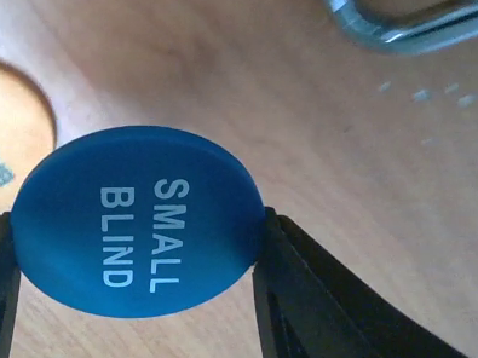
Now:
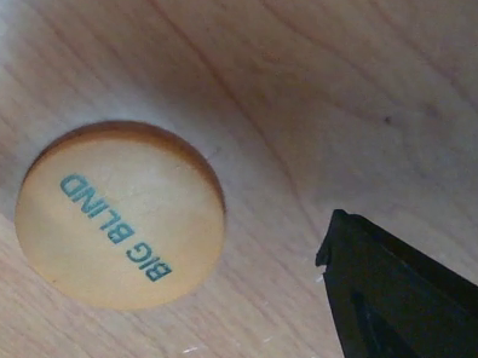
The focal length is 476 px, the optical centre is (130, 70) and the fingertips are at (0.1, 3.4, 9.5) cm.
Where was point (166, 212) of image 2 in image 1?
[7, 125]
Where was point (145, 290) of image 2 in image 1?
out of view
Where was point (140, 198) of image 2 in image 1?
out of view
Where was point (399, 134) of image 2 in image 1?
[179, 63]
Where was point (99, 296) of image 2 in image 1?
out of view
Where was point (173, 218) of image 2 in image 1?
[13, 130]
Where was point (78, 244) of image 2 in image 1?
out of view
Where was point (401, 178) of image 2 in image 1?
[184, 97]
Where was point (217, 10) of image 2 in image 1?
out of view
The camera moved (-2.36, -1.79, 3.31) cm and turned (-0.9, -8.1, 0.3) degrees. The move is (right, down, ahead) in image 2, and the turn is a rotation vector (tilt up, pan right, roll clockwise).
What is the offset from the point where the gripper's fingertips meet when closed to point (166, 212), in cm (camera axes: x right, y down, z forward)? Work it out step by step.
Same point in image 1: (7, 125)
Lens distortion: small
Without the rotation = (7, 125) rotated by (0.9, 8.1, -0.3) degrees = (77, 117)
Disparity in y = 117 − 212 = -95 px
Pixels from centre = 117 − 70 = 47 px
Depth = (focal length × move down − pixels from centre × move ahead) / disparity = (476 × (-1.79) − 47 × 3.31) / (-95) = (-852.04 − 155.57) / (-95) = -1007.61 / (-95) = 10.6 cm
Right of the camera = (x − centre x) × depth / focal length = (166 − 130) × 10.6 / 476 = 0.8 cm
Down from the camera = (y − centre y) × depth / focal length = (212 − 70) × 10.6 / 476 = 3.2 cm
Offset = (right, down, depth) − fingertips = (0.8, 3.2, 10.6) − (0.1, 3.4, 9.5) = (0.7, -0.2, 1.1) cm
Would the fingertips close on that exact spot? maybe
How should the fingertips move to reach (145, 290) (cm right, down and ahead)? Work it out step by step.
Same point in image 1: out of view, so can't triangulate
Estimated depth ≈ 11.3 cm
Right of the camera = (x − centre x) × depth / focal length = (145 − 130) × 11.3 / 476 = 0.4 cm
Down from the camera = (y − centre y) × depth / focal length = (290 − 70) × 11.3 / 476 = 5.2 cm
Offset = (right, down, depth) − fingertips = (0.4, 5.2, 11.3) − (0.1, 3.4, 9.5) = (0.3, 1.8, 1.8) cm
Would the fingertips close on that exact spot? no
